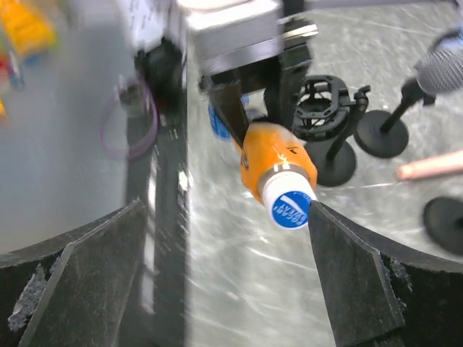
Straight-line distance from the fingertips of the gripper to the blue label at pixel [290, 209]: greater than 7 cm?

No.

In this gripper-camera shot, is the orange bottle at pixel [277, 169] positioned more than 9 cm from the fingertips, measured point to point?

No.

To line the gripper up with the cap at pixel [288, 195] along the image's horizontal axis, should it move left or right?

right

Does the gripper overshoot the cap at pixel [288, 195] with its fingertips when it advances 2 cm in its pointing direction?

Yes.

